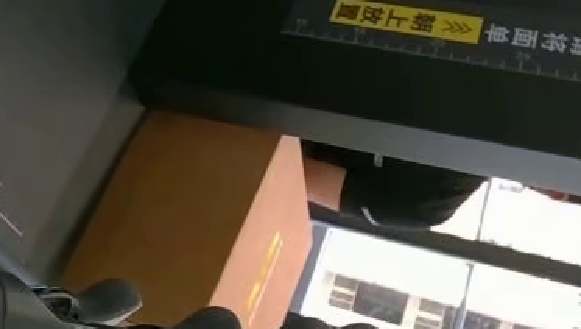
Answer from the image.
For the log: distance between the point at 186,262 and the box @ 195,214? About 4 cm.
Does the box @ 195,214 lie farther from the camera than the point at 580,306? Nope.
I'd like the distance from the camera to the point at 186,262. About 45 cm.
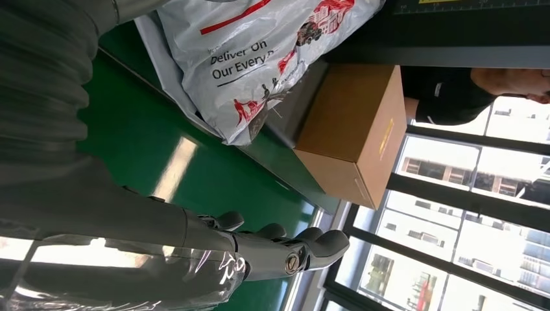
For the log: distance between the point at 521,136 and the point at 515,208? About 70 cm.
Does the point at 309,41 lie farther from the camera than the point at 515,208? Nope.
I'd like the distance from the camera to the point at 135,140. About 29 cm.
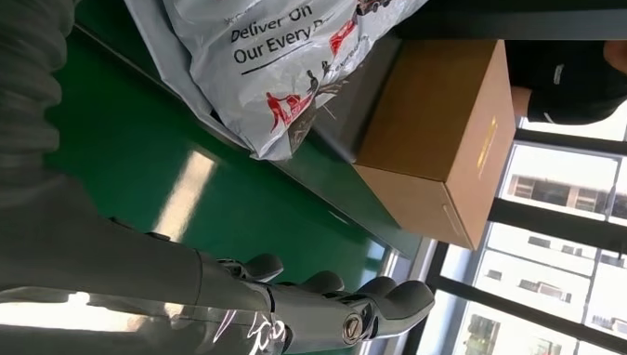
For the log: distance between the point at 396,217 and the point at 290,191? About 22 cm.
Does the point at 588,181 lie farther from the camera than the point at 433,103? Yep.
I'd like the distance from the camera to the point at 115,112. About 27 cm.
